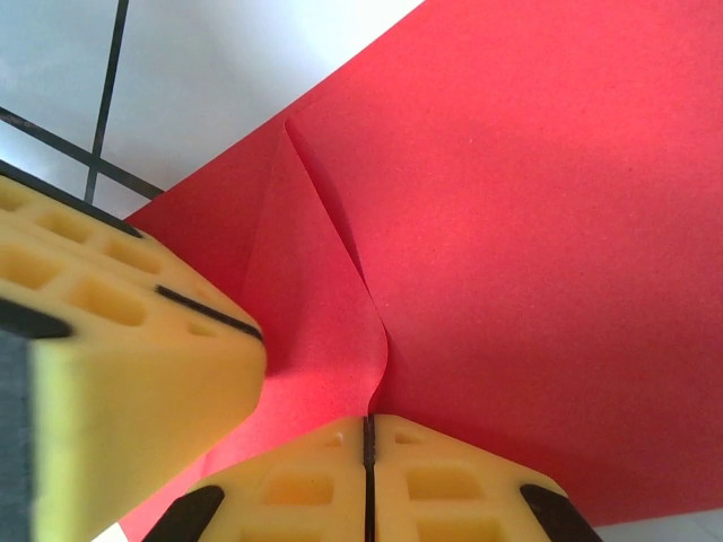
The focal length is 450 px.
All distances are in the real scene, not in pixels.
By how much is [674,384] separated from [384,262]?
0.05 metres

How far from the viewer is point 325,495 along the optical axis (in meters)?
0.07

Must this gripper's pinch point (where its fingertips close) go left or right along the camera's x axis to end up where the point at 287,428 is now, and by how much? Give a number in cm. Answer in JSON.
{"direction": "left", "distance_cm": 1.9}

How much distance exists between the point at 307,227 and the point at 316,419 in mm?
43

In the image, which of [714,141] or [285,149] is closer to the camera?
[714,141]

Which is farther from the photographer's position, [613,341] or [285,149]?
[285,149]

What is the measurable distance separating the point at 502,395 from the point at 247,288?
0.06m

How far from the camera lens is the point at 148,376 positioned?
0.06m

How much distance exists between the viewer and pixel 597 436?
0.247 ft

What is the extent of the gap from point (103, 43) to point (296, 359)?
10.0 centimetres

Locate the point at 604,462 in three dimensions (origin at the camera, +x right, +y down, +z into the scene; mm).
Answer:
(42, 32, 75)

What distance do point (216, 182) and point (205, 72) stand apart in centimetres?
2.6

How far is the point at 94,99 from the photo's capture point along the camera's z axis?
0.405ft

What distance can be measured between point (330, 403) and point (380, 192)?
0.05 m

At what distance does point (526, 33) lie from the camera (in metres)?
0.07

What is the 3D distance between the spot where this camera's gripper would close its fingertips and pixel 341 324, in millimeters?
25

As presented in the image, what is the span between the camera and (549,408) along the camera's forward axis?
0.08 meters

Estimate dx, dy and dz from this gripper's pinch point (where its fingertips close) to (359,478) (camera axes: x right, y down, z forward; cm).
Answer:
(-0.2, -0.4, -2.7)

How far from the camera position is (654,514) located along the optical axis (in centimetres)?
7.3

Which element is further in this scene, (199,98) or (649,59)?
(199,98)

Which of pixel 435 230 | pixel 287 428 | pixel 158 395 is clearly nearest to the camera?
pixel 158 395

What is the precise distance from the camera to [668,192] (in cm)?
6.8

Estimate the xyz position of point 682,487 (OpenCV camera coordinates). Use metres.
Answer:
(0.051, 0.034, 0.071)

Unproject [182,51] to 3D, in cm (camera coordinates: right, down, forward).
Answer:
(-4.3, -5.5, 10.8)

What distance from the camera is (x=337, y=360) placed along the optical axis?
96mm

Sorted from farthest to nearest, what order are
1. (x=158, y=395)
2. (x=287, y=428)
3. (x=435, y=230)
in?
(x=287, y=428), (x=435, y=230), (x=158, y=395)

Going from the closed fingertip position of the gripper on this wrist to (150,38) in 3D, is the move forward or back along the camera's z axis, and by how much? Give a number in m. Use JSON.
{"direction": "forward", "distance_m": 0.019}
